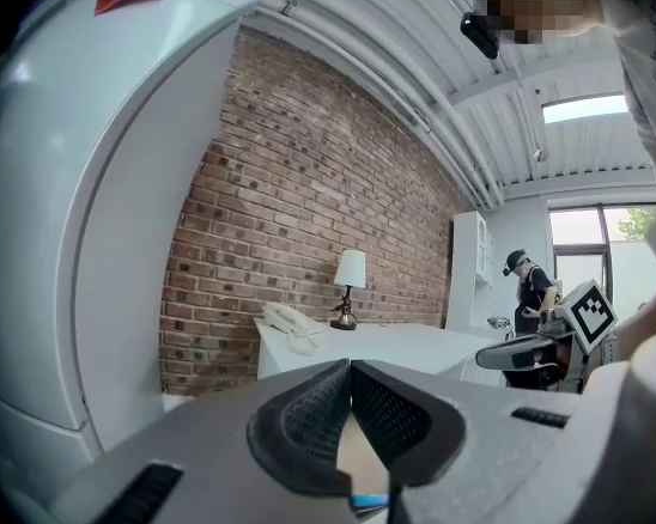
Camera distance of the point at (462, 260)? 149.8 cm
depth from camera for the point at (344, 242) 100.1 cm
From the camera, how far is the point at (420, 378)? 7.1 cm
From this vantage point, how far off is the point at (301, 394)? 6.6 cm
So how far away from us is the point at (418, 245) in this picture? 137.4 cm
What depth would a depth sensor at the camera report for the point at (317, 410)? 7.0 cm
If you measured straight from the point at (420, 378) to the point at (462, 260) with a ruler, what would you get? 191.0 cm
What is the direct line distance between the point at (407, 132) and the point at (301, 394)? 200.4 cm
